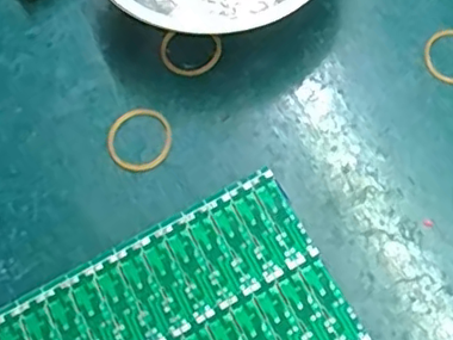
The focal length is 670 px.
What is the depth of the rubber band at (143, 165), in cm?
32.0
